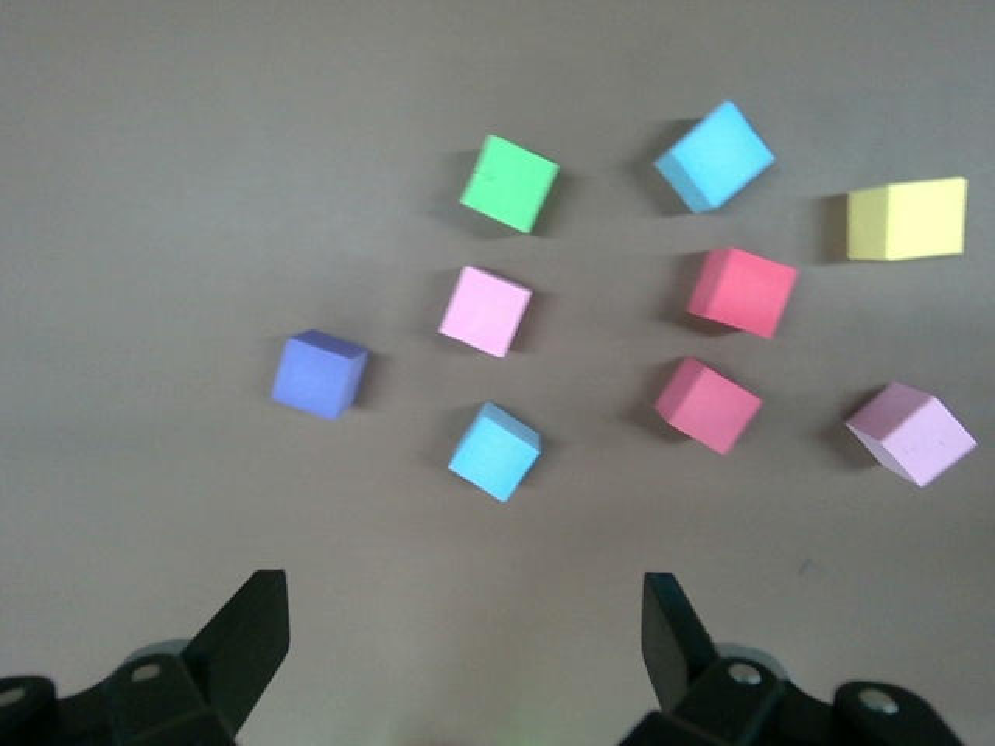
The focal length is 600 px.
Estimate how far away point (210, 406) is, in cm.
60.5
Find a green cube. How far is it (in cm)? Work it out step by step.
Location: (510, 184)
Endpoints: (475, 168), (544, 200)
Apparent size = √((544 - 475)² + (200 - 168)²) = 76 px
True size ≈ 6.3 cm
Depth = focal length · true size / apparent size = 600 · 6.3 / 76 = 49.7 cm
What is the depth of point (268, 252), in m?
0.573
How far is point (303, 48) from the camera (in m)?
0.536
